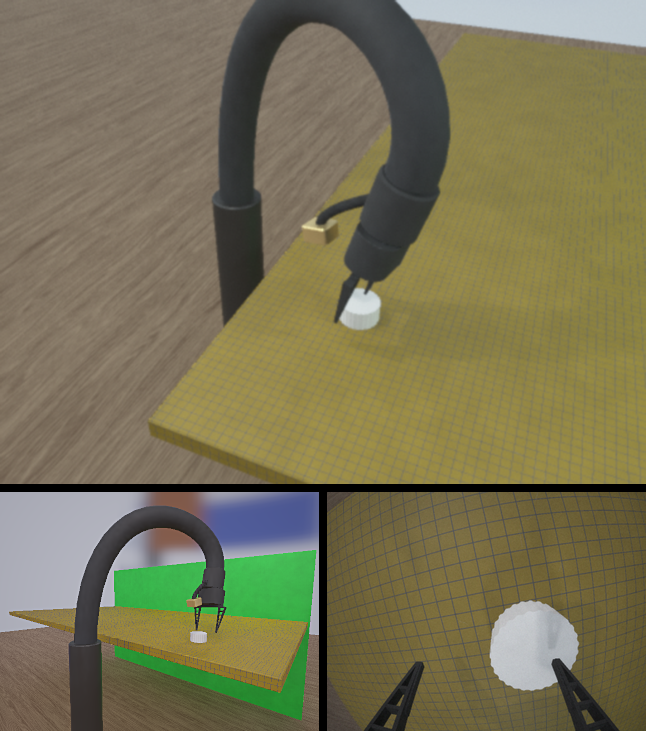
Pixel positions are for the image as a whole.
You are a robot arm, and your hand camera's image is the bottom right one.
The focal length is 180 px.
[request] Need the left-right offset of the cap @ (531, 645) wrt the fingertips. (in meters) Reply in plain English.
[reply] The horizontal offset in the image from the tool tip to the cap @ (531, 645) is 0.026 meters to the right.
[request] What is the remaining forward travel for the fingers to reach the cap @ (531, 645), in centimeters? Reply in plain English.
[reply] The along-axis distance from the fingertips to the cap @ (531, 645) works out to 0.9 centimeters.
